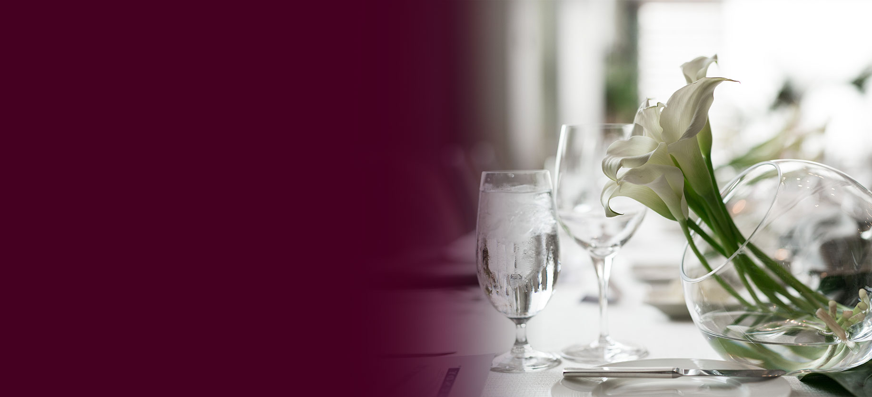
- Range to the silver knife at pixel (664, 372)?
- The depth is 27.1 in.
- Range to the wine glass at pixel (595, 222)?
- The depth is 34.1 in.
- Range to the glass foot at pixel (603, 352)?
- The depth is 32.0 in.
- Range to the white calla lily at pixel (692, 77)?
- The depth is 29.1 in.
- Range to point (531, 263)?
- The depth is 30.4 in.
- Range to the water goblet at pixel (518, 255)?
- The depth is 30.4 in.
